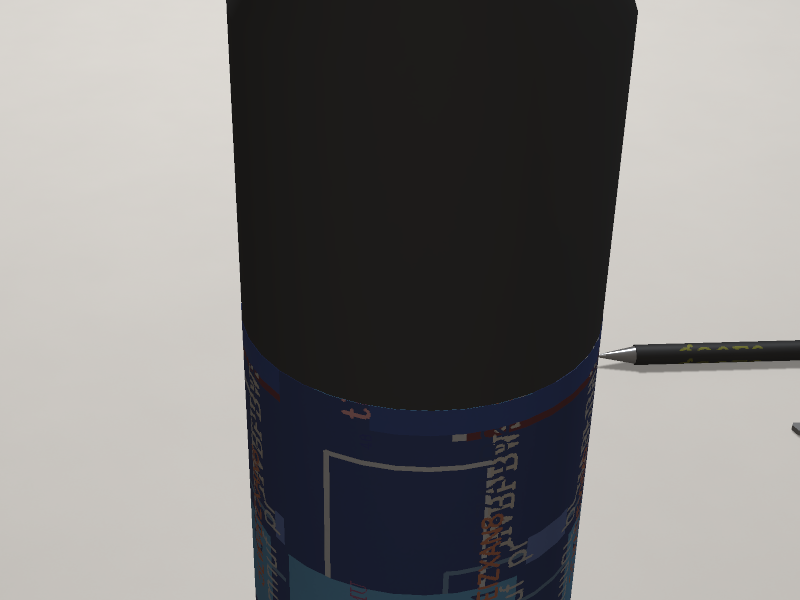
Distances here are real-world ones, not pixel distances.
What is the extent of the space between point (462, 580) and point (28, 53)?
0.641 m

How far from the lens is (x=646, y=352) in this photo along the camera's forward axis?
1.912 ft

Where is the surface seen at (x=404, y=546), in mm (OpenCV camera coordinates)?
(1, 57, 319)

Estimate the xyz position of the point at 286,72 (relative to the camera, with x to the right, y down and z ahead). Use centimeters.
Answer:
(-2.2, -4.5, 26.8)

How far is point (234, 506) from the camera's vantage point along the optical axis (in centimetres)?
50.5

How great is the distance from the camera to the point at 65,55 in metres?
0.870

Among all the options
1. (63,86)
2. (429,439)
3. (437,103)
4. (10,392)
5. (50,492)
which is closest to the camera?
(437,103)

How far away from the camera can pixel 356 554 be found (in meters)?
0.324

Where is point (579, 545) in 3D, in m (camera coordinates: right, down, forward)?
(0.064, 0.088, 0.491)

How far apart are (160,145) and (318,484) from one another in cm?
47.6

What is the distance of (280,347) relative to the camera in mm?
306

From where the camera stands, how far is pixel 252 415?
1.092 ft

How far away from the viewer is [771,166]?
0.754 m

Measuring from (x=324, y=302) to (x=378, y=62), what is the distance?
5.7 centimetres

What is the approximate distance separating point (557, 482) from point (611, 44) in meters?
0.110

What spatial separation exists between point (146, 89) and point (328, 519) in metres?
0.553

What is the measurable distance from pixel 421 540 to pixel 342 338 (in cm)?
5.6

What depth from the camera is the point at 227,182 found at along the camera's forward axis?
0.725 meters

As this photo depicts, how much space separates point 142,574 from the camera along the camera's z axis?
474 millimetres

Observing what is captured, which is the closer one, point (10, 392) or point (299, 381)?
point (299, 381)

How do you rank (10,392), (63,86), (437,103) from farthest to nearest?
(63,86), (10,392), (437,103)

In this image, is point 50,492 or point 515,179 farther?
point 50,492

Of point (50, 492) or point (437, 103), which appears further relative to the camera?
point (50, 492)
